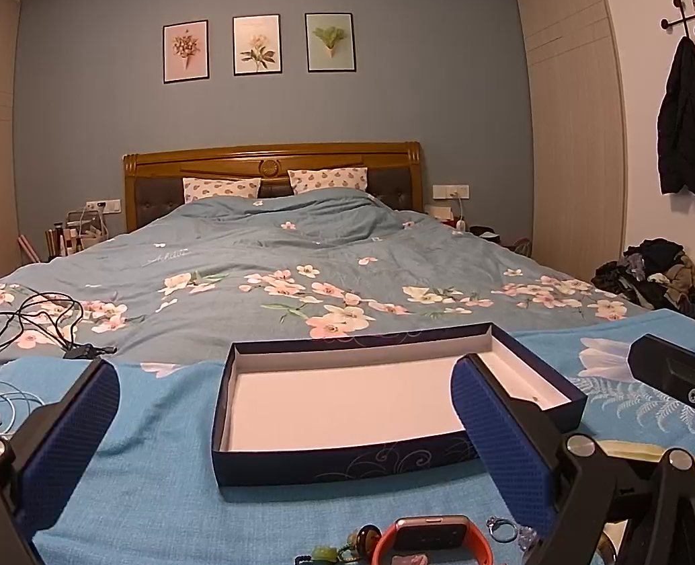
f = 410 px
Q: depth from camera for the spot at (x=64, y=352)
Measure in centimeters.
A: 62.5
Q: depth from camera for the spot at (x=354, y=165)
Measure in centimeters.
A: 232.4
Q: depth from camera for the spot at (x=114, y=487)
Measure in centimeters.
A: 23.0
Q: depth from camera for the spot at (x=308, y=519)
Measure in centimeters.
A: 23.0
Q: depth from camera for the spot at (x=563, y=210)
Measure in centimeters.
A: 231.7
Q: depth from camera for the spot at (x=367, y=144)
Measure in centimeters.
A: 233.7
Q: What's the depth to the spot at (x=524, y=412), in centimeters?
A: 8.6
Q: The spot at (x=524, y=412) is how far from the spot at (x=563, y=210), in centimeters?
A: 263.3
